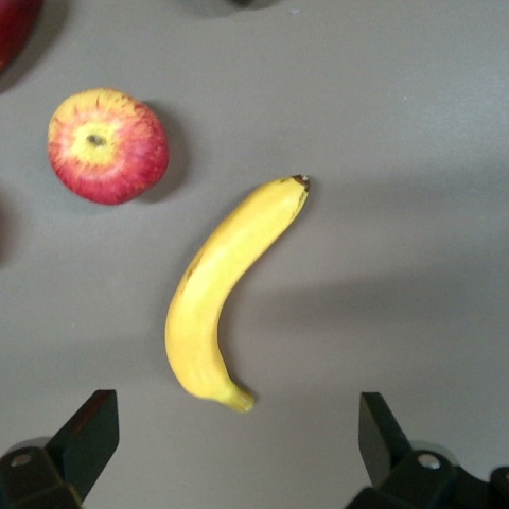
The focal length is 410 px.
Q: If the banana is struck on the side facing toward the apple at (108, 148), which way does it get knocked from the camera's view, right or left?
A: Right.
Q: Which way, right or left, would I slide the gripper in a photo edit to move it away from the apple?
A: Right.
